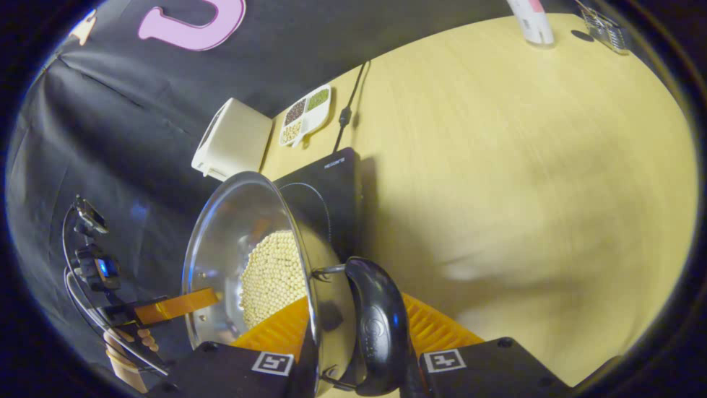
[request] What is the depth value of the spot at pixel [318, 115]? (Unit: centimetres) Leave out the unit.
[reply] 45.4
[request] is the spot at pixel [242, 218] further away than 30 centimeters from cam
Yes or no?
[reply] No.
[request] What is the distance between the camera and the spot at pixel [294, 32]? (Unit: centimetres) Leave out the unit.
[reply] 38.2
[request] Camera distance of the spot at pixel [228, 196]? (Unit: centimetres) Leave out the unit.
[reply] 23.8
